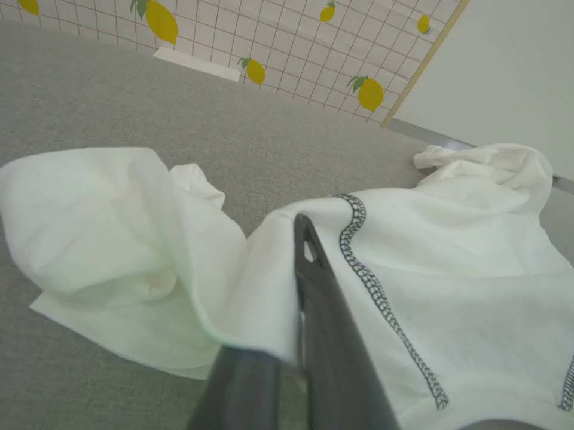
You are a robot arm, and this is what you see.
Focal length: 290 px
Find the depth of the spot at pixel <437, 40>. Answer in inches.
29.2 inches, roughly.
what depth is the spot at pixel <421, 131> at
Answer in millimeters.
1148 millimeters.
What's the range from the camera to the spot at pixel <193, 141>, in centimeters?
It's about 24.7 centimeters away.
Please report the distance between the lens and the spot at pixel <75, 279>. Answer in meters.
Close to 0.133 meters.
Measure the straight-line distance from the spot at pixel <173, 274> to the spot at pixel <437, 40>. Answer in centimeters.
Roughly 88.3 centimeters in a straight line.
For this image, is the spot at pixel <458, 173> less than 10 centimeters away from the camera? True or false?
False.
